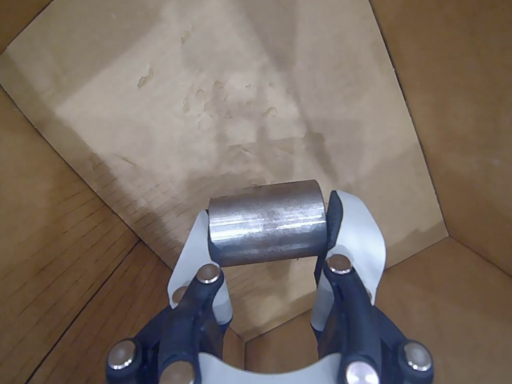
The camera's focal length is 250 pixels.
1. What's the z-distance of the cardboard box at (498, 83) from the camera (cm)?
9.5 centimetres
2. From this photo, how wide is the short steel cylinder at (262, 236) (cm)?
3.3 centimetres
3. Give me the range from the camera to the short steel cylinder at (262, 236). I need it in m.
0.103 metres
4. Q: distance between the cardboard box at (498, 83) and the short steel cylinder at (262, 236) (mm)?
118 millimetres
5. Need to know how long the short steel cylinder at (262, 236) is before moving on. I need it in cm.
4.9 centimetres
